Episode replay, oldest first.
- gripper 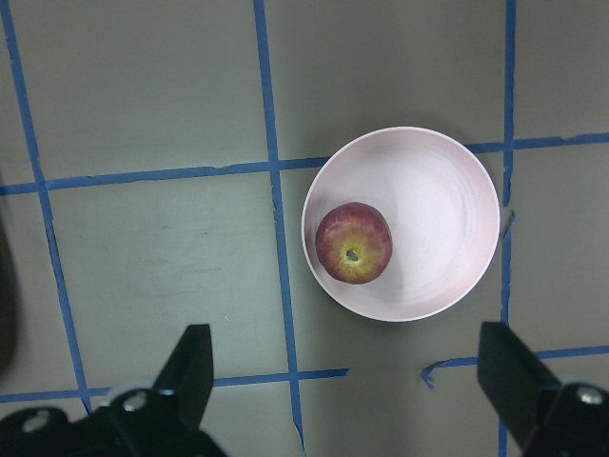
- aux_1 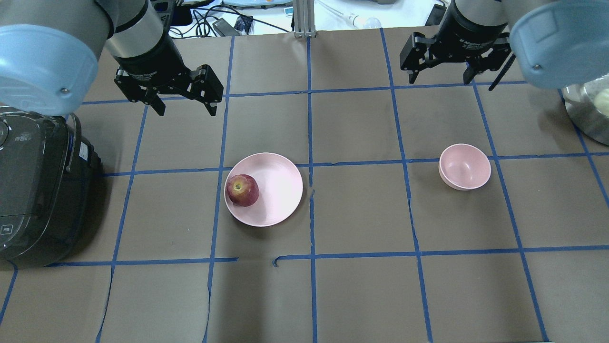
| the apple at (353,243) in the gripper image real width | 0.07 m |
